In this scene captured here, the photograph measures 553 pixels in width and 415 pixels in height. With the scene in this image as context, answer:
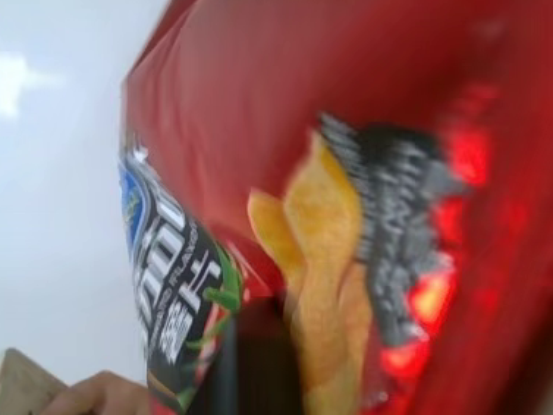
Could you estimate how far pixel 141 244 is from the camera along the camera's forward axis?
147 millimetres

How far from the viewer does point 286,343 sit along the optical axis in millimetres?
75

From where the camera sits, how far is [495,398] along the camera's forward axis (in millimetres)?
66

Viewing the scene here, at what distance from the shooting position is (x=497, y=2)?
0.283 feet

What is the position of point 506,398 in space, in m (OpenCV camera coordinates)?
(0.026, 0.022, 0.066)

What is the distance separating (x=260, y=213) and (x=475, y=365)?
0.040 m

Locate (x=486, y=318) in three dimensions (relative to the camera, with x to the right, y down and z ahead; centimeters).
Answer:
(2.5, 1.3, 6.9)

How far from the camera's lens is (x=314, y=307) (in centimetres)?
7.5

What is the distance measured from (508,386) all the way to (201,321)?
2.61 inches

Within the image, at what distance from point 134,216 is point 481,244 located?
4.07 inches

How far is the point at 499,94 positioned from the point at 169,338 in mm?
84

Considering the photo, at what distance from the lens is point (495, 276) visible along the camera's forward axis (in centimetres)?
7.1

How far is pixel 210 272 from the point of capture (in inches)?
4.57

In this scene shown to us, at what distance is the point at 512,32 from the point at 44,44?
0.726 m

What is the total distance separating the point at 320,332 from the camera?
7.3 cm

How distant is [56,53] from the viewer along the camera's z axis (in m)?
0.719

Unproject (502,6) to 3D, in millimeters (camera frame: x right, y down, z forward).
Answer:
(31, -28, 86)
